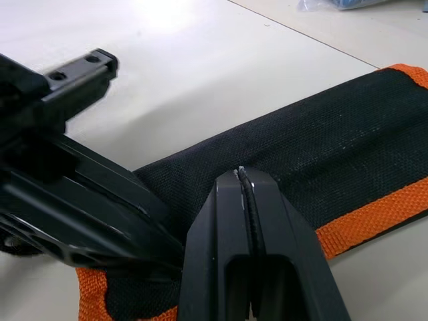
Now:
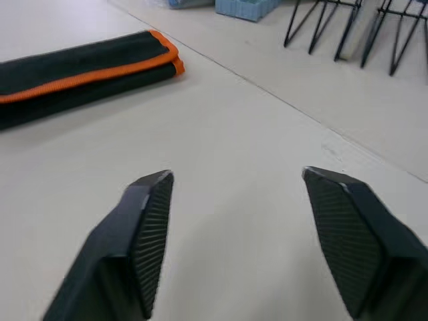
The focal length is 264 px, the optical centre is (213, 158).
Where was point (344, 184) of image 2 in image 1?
on the gripper
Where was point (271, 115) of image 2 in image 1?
out of view
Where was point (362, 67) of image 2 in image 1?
out of view
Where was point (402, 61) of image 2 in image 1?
out of view
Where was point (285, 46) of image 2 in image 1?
out of view
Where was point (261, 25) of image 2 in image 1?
out of view
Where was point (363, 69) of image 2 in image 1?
out of view
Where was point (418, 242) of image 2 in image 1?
on the gripper
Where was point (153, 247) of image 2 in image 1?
on the gripper
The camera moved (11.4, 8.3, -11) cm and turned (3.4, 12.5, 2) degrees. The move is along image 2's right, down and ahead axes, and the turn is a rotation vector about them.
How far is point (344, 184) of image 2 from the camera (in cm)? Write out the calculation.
Match in image 1: it moves with the camera, so can't triangulate
Estimated depth ≈ 7.4 cm
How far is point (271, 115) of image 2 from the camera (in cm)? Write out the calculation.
Match in image 1: out of view, so can't triangulate
Estimated depth ≈ 21.1 cm
